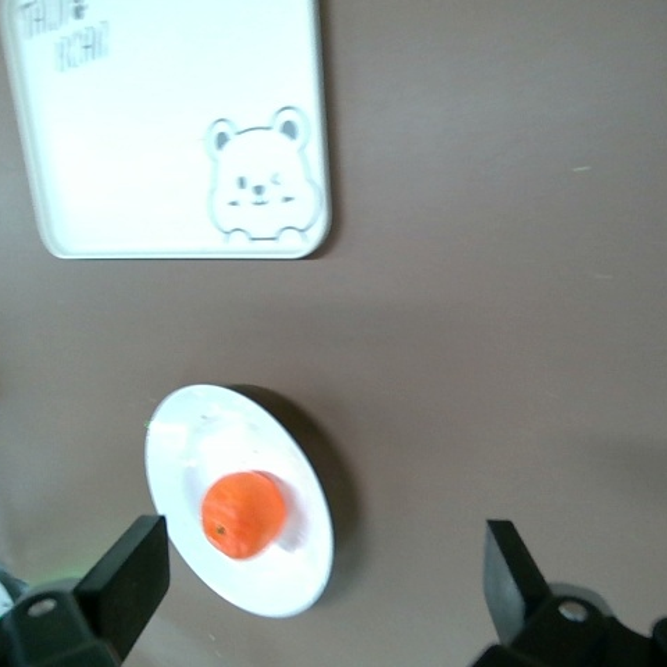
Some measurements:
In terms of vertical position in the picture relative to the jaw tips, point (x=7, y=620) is further down.
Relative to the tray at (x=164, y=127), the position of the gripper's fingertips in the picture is lower.
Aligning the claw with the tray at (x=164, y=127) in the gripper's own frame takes 6.4 inches to the left and 8.1 inches up.
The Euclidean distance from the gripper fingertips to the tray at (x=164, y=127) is 16.6 inches.
